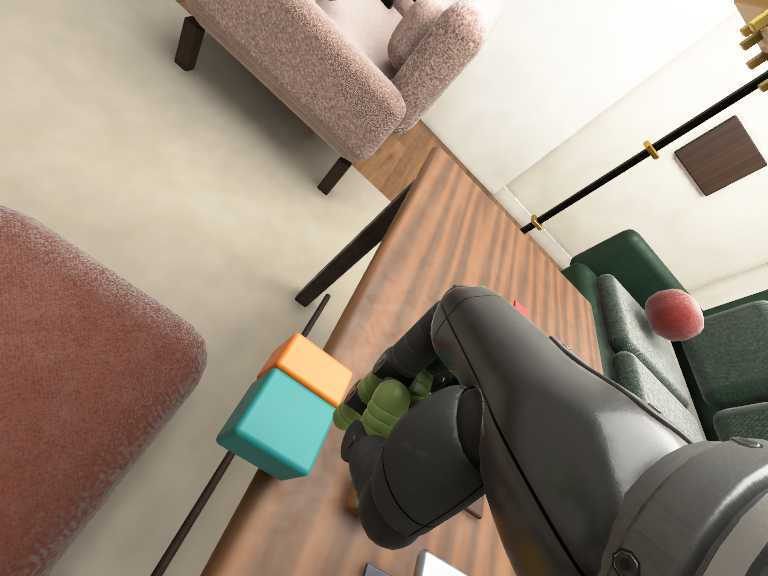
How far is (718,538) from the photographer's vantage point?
0.048 m

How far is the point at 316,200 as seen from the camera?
1.631 metres

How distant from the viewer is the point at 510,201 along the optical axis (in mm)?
3079

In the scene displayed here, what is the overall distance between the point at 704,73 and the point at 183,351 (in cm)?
319.2

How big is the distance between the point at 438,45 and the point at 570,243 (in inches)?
101.86

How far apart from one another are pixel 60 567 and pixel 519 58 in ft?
10.207

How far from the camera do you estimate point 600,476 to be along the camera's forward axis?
63mm

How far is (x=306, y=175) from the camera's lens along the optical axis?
166.7 cm

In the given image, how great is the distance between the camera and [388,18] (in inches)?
68.62

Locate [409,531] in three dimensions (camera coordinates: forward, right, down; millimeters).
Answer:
(103, 7, 71)

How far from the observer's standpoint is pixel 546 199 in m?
3.005

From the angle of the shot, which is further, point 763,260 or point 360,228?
point 763,260

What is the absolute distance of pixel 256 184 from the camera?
1.451 metres

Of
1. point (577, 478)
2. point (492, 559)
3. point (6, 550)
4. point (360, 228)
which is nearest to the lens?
point (577, 478)

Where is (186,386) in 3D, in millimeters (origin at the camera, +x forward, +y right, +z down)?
(744, -417, 208)

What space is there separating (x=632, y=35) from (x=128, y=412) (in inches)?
119.87

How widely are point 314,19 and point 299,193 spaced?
2.109 ft

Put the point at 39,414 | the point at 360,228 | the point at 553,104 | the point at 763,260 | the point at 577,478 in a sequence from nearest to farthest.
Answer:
the point at 577,478, the point at 39,414, the point at 360,228, the point at 553,104, the point at 763,260

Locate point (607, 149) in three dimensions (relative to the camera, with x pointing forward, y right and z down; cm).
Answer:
(263.0, 166.6, -103.3)

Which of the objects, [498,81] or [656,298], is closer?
[656,298]

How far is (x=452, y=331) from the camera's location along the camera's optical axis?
0.392 feet

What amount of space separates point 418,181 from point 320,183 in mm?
1044

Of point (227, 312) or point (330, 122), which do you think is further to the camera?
point (330, 122)
